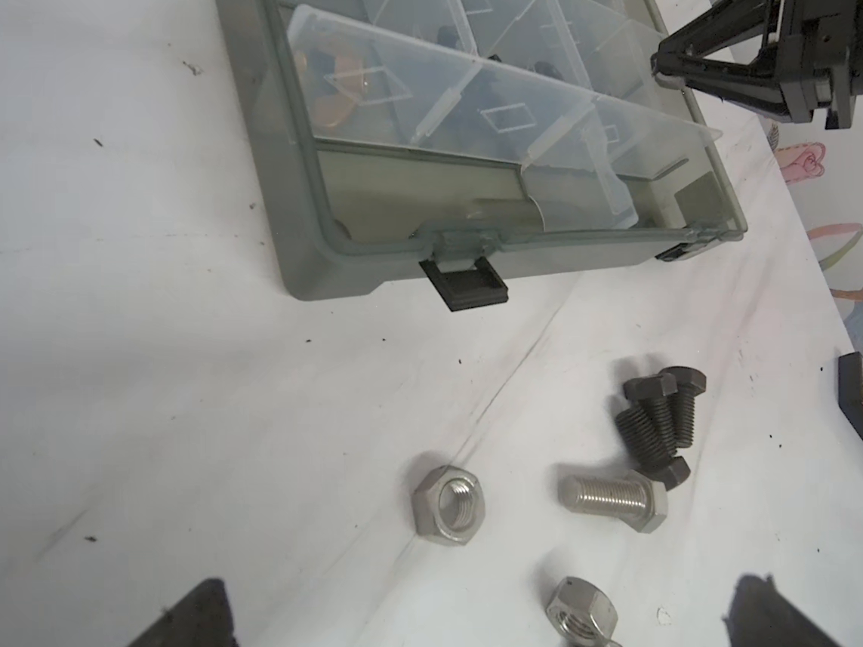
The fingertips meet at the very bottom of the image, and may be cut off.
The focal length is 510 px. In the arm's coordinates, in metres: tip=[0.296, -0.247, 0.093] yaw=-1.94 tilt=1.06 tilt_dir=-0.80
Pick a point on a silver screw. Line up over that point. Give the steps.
Silver screw: at (614, 499)
Going straight down, the gripper lands at: (313, 603)
Error right in the image ≈ 0.127 m
Error up in the image ≈ 0.036 m
Image right, in the arm's axes = (cos(yaw), sin(yaw)) = (cos(-1.94), sin(-1.94)) = (-0.361, -0.933)
Image up, in the arm's axes = (-sin(yaw), cos(yaw)) = (0.933, -0.361)
Move = error right × image right + error up × image up = 0.127 × (-0.361, -0.933) + 0.036 × (0.933, -0.361) = (-0.012, -0.131) m
New position = tip + move = (0.296, -0.247) + (-0.012, -0.131) = (0.284, -0.378) m
Length of the move = √((-0.012)² + (-0.131)²) = 0.132 m
Already lined up (within 0.02 m)? 0.132 ≥ 0.02, so no
